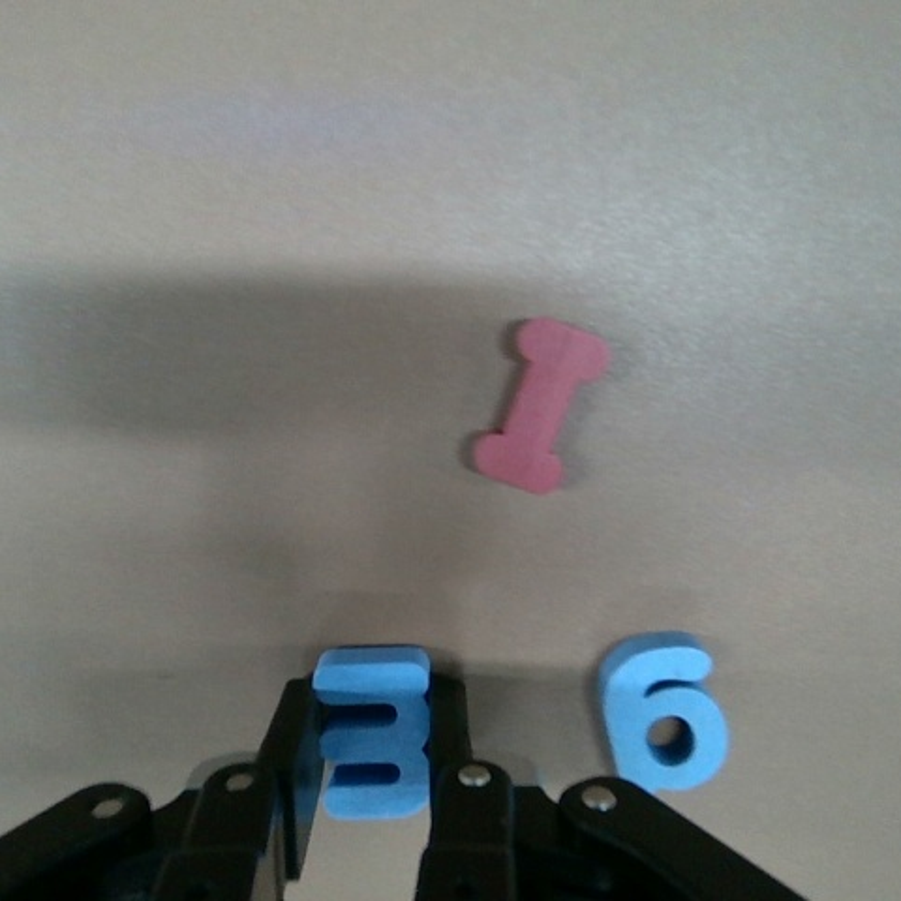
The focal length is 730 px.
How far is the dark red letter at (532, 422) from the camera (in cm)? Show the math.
Physical size ≈ 3.2 cm
Edges: (510, 484), (568, 323)
Size in the image = √((568 − 510)² + (484 − 323)²) = 171 px
Depth = focal length × physical size ÷ size in the image = 730 × 3.2 ÷ 171 = 13.7 cm
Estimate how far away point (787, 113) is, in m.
0.13
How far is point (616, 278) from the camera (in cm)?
13.8
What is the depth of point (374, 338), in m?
0.14
